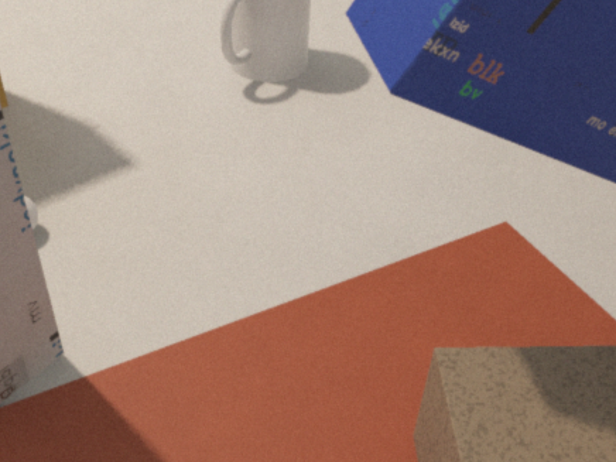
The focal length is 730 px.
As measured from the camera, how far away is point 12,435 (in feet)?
1.26

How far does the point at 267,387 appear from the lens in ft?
1.36

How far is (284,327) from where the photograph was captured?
448mm

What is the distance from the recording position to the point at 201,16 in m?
0.77

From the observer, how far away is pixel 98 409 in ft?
1.31

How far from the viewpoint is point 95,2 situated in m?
0.78
